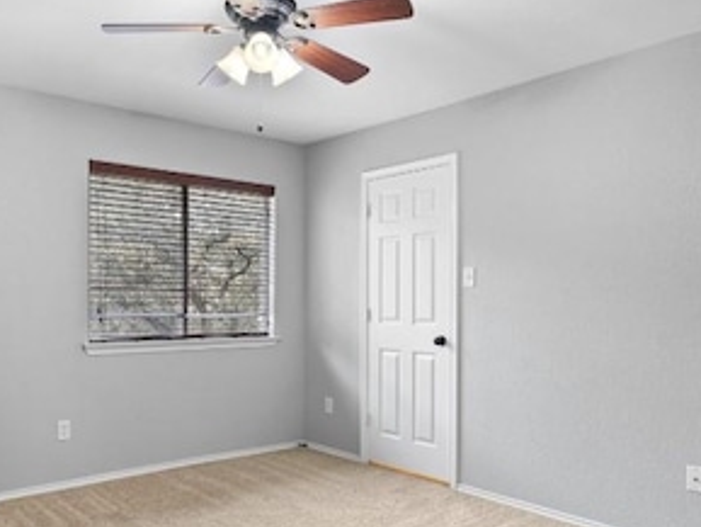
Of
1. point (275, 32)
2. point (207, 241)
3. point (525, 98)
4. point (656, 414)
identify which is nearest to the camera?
point (275, 32)

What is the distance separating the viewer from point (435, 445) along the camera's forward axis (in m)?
4.39

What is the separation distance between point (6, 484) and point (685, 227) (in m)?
3.87

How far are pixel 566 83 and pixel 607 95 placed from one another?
26 cm

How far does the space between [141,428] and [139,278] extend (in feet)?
3.30

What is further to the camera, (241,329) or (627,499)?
(241,329)

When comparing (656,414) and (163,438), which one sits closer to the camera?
(656,414)

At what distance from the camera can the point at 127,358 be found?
4297 mm

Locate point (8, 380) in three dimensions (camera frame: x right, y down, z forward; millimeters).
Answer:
(-2015, 687, 3758)

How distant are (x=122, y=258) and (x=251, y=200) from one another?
1.15m

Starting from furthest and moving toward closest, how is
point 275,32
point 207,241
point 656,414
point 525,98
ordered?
point 207,241, point 525,98, point 656,414, point 275,32

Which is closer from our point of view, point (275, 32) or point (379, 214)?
point (275, 32)

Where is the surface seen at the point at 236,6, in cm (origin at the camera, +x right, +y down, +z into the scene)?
(-42, -90, 245)

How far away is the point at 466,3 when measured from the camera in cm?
302

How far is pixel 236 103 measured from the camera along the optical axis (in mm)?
4286

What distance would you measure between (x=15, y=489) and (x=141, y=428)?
86 centimetres

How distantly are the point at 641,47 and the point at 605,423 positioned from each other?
188 cm

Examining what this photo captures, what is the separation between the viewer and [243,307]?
198 inches

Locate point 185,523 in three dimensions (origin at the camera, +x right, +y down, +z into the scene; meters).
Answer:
(-0.87, 1.36, 3.38)

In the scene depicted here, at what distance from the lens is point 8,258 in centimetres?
380

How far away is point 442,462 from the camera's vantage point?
170 inches

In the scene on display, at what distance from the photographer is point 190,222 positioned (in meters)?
4.73

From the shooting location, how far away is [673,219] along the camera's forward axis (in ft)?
11.3
